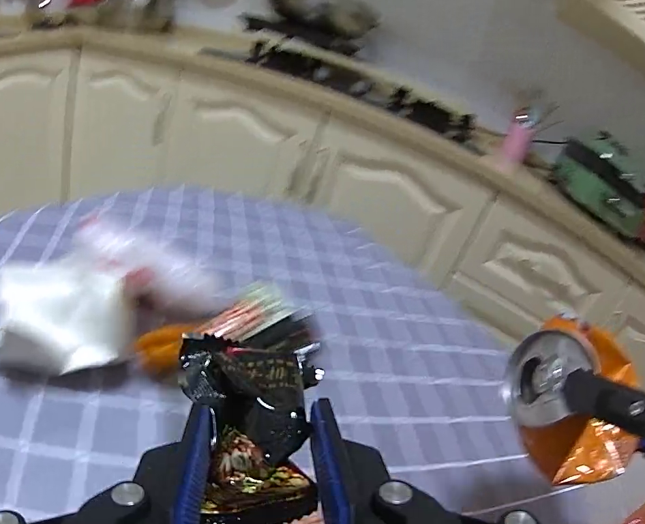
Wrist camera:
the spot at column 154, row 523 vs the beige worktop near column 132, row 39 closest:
spot at column 154, row 523
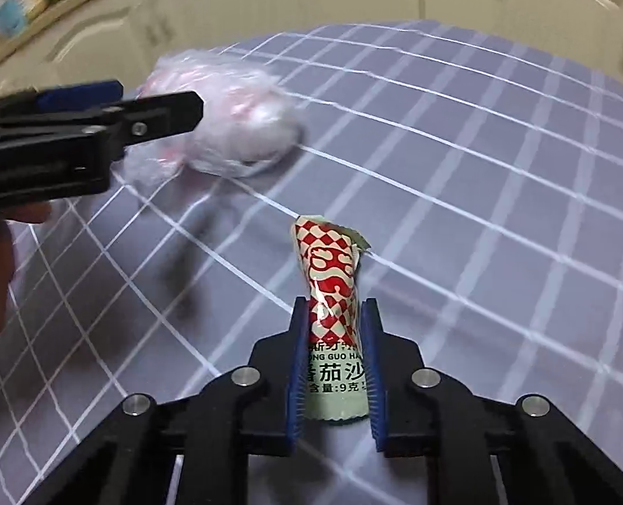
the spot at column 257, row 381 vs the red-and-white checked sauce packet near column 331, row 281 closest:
spot at column 257, row 381
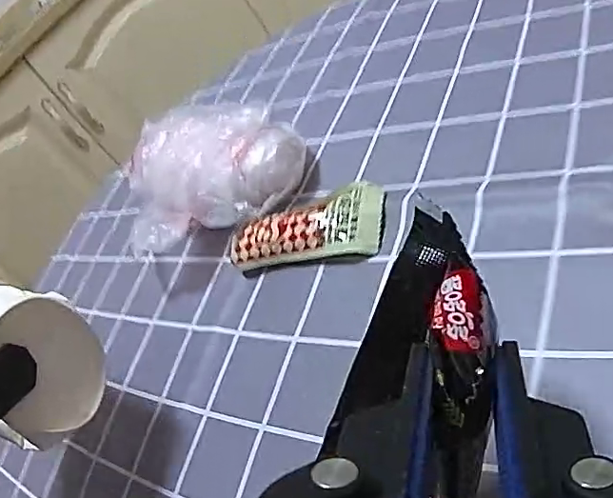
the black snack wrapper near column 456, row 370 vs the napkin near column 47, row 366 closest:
black snack wrapper
